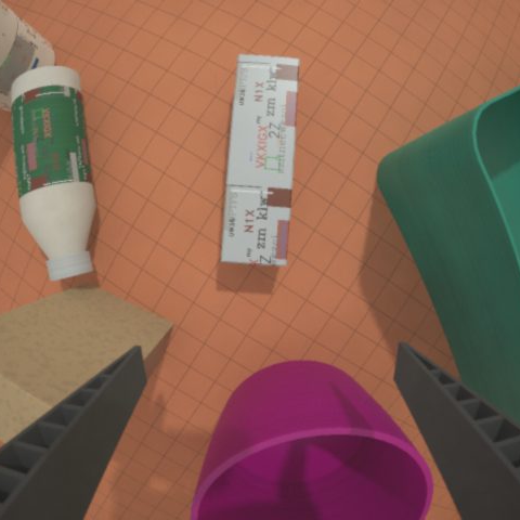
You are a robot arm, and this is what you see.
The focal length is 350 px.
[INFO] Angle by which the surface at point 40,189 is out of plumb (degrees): 80
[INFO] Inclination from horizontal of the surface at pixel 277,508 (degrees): 85
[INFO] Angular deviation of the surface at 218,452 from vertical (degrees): 2
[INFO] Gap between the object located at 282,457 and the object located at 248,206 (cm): 6.7
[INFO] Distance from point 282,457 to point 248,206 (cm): 19.2
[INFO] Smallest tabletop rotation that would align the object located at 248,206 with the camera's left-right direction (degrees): 86
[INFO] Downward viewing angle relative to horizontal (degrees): 85
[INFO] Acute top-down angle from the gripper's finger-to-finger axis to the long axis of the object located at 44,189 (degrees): 79
